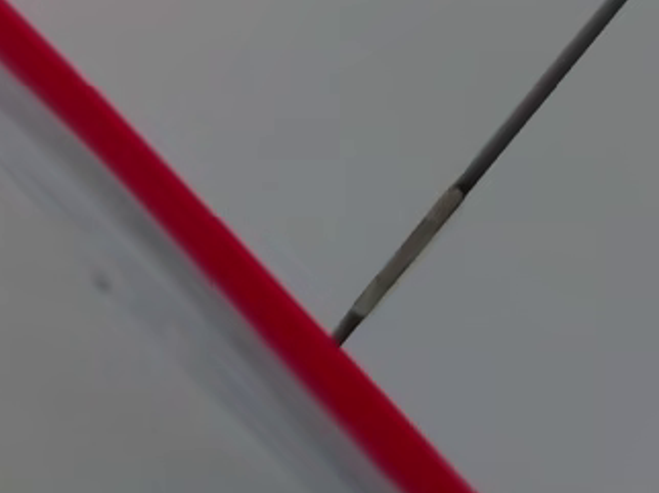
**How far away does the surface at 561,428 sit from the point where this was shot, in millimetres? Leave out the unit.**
289

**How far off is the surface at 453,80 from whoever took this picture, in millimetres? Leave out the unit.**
293

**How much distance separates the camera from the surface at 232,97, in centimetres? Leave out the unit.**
30.6

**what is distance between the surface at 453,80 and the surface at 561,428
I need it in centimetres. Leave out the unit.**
8.5

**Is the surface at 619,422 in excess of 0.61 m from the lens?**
No

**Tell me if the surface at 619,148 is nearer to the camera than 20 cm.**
No

